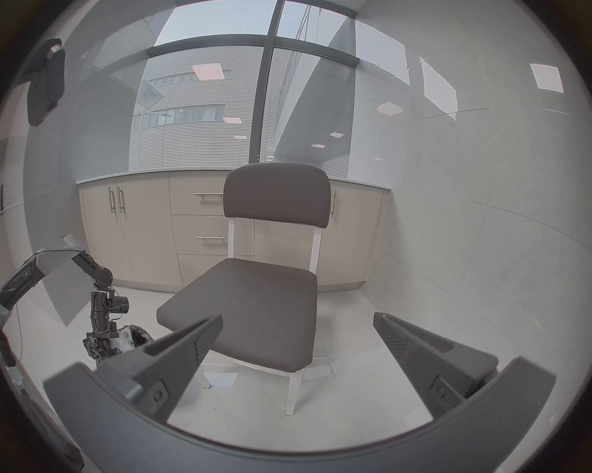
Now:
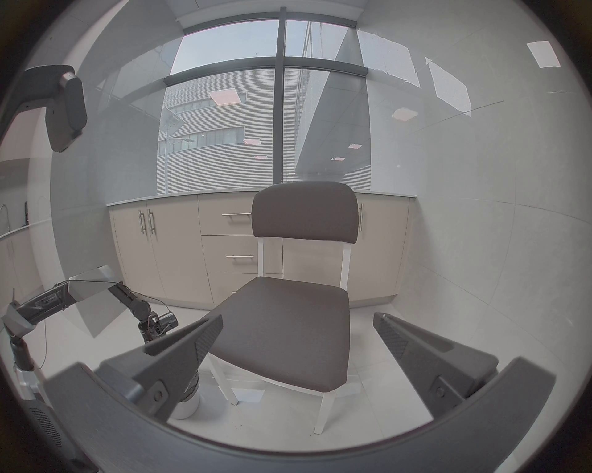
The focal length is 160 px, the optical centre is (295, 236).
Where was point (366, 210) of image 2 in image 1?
[340, 197]
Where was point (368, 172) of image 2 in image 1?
[347, 161]
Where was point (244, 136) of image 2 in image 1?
[223, 114]
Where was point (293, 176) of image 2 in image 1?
[272, 159]
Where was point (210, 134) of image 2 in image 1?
[188, 109]
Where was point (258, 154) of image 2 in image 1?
[237, 134]
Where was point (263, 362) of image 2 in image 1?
[230, 343]
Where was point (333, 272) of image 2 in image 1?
[303, 256]
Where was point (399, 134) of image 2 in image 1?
[381, 127]
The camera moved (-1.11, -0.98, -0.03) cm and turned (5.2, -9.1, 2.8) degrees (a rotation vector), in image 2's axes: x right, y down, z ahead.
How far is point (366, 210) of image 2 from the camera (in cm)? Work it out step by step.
Match in image 1: (340, 197)
Lens distortion: small
With the camera's turn undone = (340, 197) rotated by (-5.2, 9.1, -2.8) degrees = (366, 207)
Disparity in y = 207 - 210 = -3 px, too small to triangulate
Estimated depth ~ 80.9 cm
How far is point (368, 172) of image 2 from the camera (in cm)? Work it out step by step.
Match in image 1: (347, 161)
Lens distortion: too large to triangulate
Estimated depth ~ 130.9 cm
